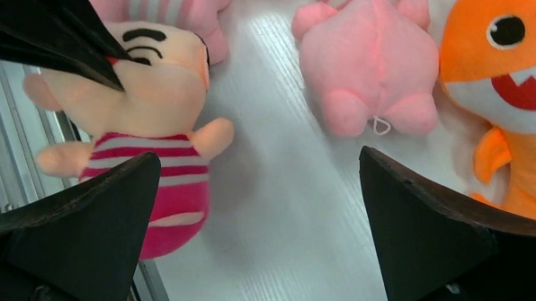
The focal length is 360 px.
(1) If the picture were mirrored vertically, on which side of the orange monster would the pig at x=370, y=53 show up, right or left?
(A) left
(B) right
Solution: A
(2) To get the orange monster more centred, should the arm rotate the camera a bit right?
(A) no
(B) yes
Solution: B
(3) Moving sideways at a steady speed, the pig would exit the picture slowest by heading which way, left or right?
(A) right
(B) left
Solution: B
